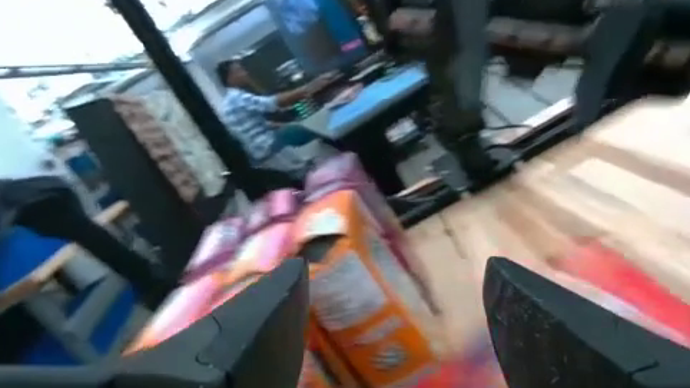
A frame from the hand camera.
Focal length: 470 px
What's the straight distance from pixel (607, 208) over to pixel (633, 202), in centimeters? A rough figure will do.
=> 3cm
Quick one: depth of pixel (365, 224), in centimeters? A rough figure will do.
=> Looks like 28cm.
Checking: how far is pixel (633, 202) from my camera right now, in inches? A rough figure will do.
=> About 22in.
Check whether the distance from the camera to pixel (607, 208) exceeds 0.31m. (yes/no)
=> Yes.
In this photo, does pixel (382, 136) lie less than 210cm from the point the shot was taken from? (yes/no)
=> Yes.
